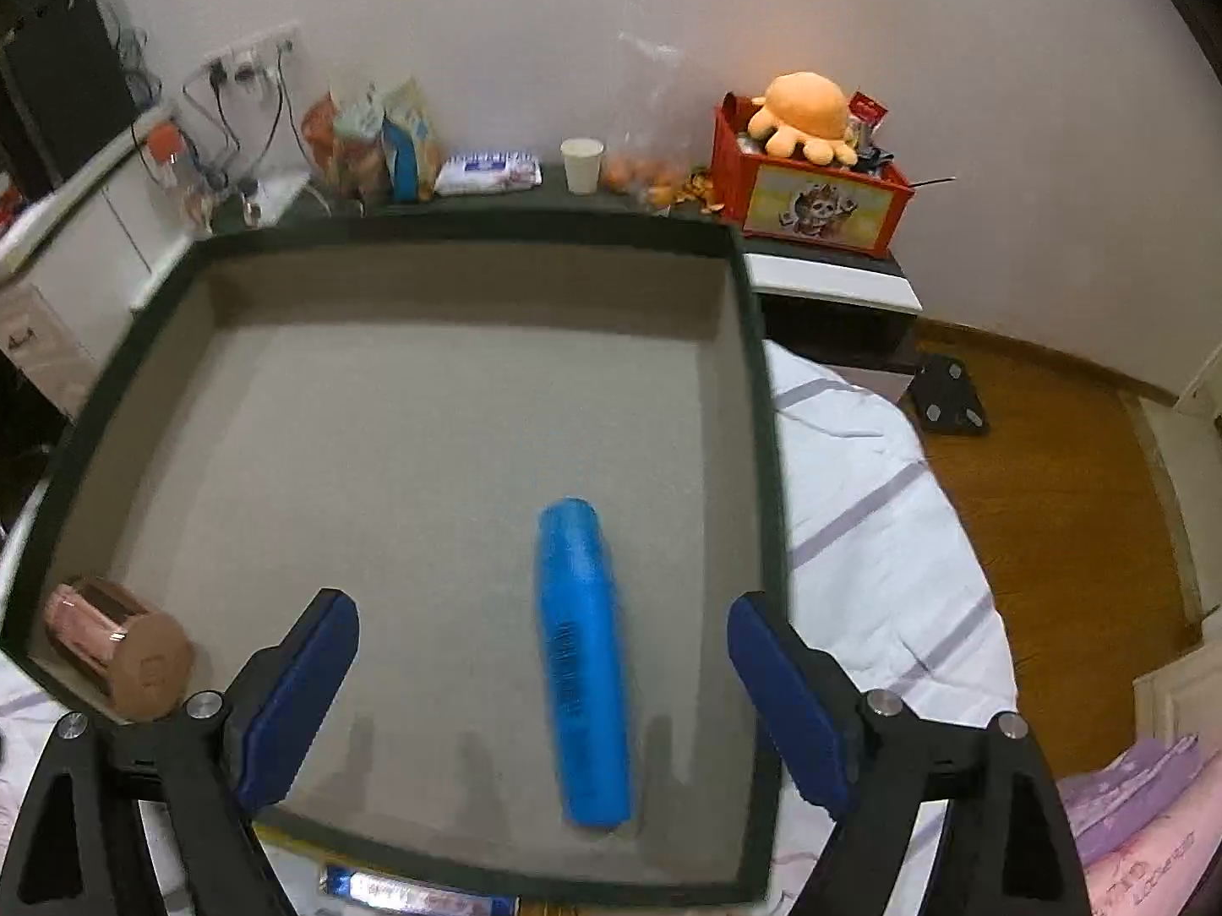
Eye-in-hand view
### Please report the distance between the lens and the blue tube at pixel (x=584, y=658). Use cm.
14.5 cm

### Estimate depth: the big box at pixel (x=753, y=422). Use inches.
6.2 in

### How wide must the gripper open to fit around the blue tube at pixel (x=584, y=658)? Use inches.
1.0 in

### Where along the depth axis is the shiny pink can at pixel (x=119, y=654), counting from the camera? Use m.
0.126 m

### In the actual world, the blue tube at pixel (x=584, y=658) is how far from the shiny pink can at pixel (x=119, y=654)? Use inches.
6.2 in

